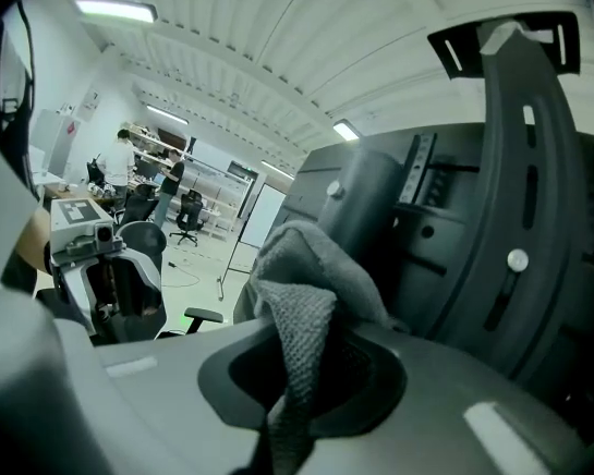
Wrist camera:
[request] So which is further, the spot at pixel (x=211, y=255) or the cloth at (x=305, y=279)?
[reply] The spot at pixel (x=211, y=255), I'd say.
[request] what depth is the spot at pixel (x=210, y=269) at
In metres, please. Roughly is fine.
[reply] Depth: 2.80 metres.
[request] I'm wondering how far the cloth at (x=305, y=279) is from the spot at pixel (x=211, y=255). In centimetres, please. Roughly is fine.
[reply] They're about 378 centimetres apart.
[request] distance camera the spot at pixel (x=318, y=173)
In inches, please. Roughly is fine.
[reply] 18 inches from the camera.
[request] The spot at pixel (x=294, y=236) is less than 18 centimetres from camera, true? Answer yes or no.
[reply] Yes
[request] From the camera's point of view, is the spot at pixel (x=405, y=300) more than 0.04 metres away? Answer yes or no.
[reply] Yes
